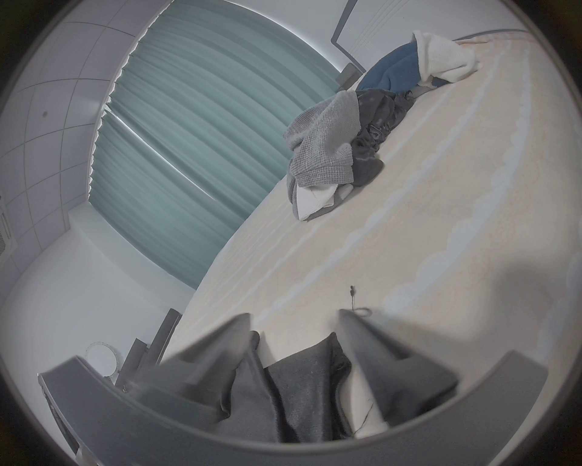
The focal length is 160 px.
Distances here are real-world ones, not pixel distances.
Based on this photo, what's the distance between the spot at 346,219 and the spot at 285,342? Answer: Roughly 146 mm.
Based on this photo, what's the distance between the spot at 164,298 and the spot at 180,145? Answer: Roughly 2080 mm.
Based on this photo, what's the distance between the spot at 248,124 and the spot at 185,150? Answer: Roughly 680 mm.
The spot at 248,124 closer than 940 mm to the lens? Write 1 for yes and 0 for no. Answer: 0
